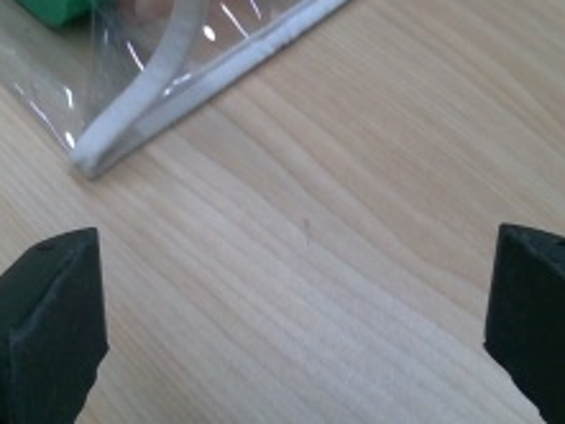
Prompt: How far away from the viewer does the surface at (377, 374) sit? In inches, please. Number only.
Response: 6.6

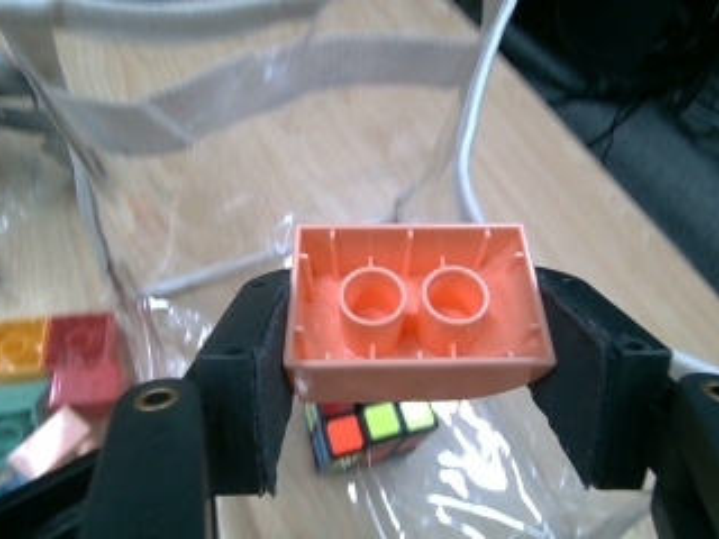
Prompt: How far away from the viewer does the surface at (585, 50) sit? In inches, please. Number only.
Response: 59.1

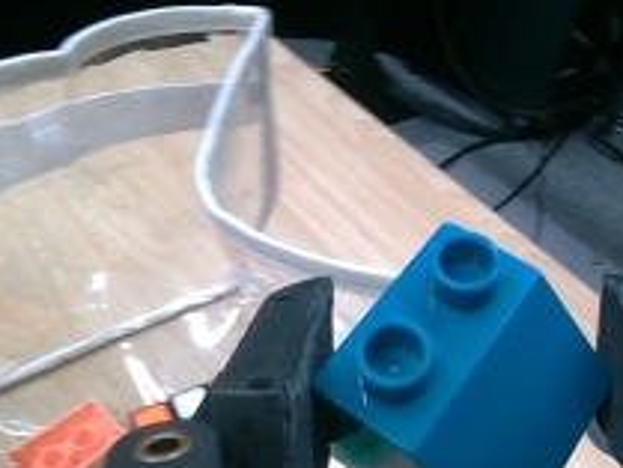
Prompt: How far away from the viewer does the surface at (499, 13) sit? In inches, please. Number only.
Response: 63.9

